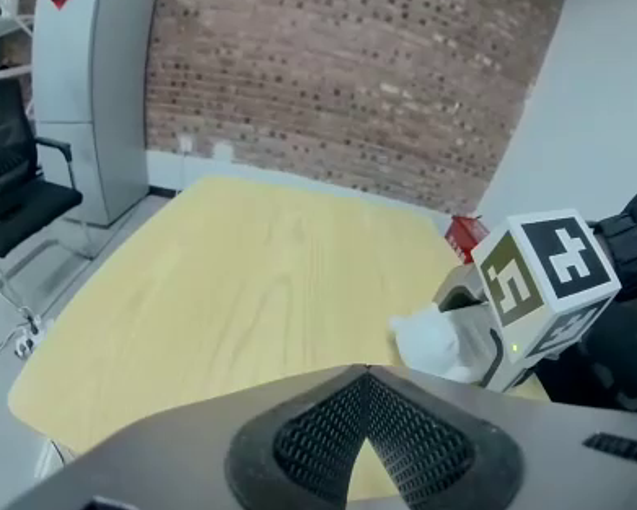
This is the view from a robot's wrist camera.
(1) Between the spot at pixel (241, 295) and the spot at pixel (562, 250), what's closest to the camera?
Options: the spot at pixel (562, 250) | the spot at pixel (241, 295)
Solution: the spot at pixel (562, 250)
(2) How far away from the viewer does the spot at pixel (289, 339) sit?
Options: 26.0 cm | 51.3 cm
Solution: 26.0 cm
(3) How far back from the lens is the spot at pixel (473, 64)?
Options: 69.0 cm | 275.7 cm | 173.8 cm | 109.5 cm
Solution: 109.5 cm
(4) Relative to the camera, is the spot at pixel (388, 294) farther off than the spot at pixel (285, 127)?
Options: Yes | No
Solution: No
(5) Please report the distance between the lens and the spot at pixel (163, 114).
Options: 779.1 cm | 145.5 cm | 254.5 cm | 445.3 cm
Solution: 145.5 cm
